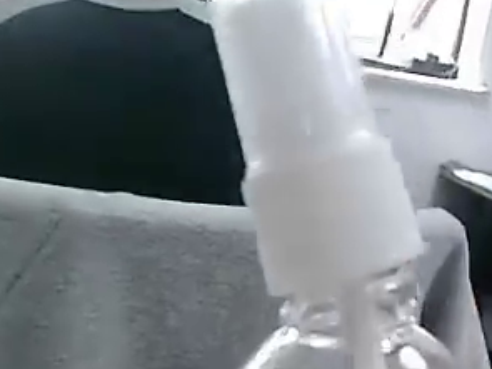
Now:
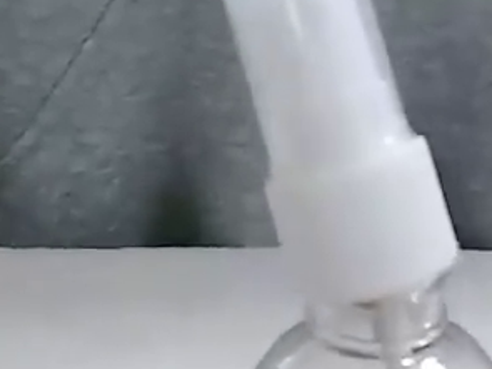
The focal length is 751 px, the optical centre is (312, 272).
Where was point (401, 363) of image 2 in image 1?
moved
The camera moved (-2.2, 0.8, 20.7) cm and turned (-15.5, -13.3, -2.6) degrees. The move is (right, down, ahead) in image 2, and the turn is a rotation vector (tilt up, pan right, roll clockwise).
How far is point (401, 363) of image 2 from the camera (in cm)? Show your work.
Same point in image 1: it moved, so can't triangulate
Depth by eye ≈ 10.4 cm
